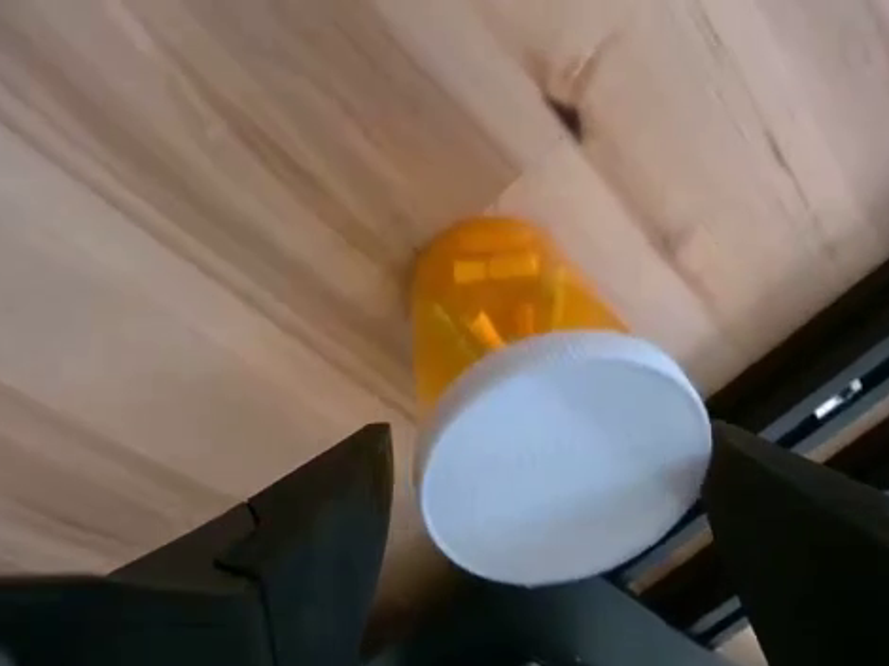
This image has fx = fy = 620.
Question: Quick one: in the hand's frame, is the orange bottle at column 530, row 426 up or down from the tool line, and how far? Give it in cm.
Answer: Up 1.5 centimetres

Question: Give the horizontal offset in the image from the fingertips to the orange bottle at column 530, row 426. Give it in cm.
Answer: Left 0.6 centimetres

